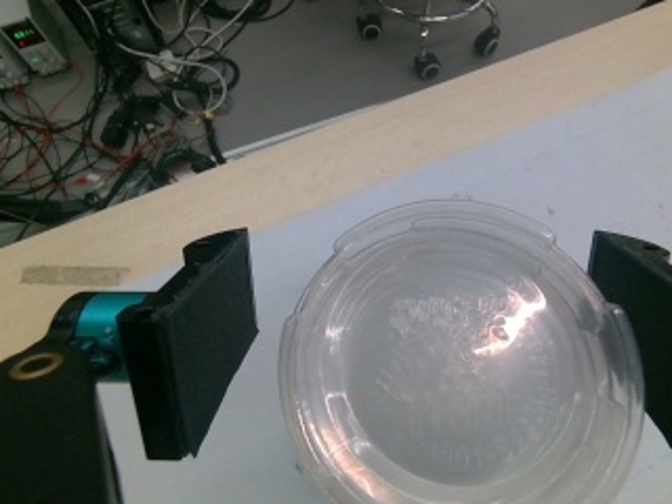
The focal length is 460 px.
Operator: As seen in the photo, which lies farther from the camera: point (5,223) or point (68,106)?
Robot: point (68,106)
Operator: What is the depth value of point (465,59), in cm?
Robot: 120.1 centimetres
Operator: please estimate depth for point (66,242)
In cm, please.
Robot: 31.7 centimetres
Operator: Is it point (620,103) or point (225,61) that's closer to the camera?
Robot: point (620,103)
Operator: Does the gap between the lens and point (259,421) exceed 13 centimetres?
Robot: yes
